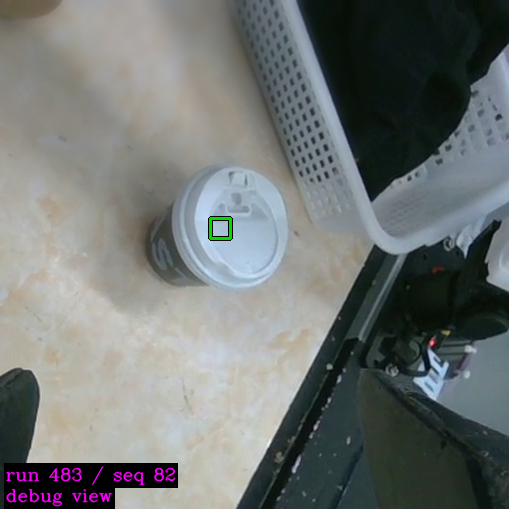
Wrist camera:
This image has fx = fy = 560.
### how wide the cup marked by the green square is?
3.9 inches.

